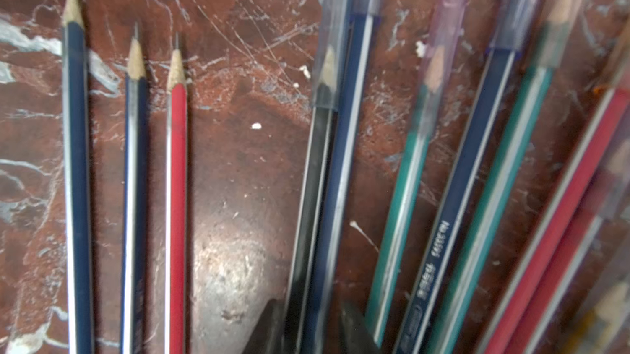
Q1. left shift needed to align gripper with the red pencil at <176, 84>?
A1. Yes.

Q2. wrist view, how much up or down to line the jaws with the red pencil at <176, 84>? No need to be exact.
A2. 6 cm up.

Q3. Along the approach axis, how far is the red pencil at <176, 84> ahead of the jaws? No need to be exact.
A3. 4 cm.

